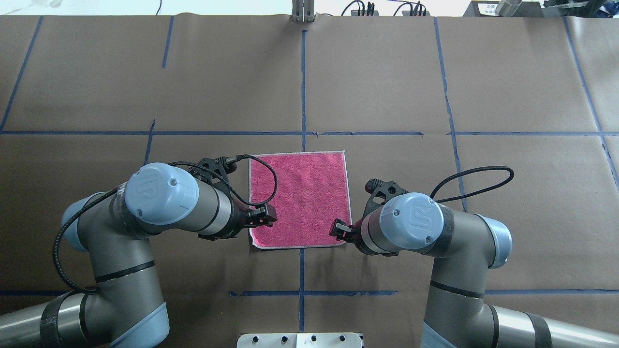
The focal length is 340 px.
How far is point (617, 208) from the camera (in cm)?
83.1
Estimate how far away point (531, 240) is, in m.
0.802
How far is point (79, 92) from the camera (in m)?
0.935
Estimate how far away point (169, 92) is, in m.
0.937
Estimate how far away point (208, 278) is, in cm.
76.6
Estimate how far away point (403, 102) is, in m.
0.938
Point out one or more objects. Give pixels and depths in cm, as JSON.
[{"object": "pink towel white trim", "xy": [312, 192], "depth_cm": 83.7}, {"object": "black rectangular tray", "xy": [476, 8], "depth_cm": 110.8}, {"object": "small steel cup", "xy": [505, 8], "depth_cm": 107.7}, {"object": "white mounting post", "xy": [299, 340], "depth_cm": 68.8}, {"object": "aluminium frame post", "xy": [302, 11], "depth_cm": 99.1}]
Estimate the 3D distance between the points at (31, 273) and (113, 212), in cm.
52.4
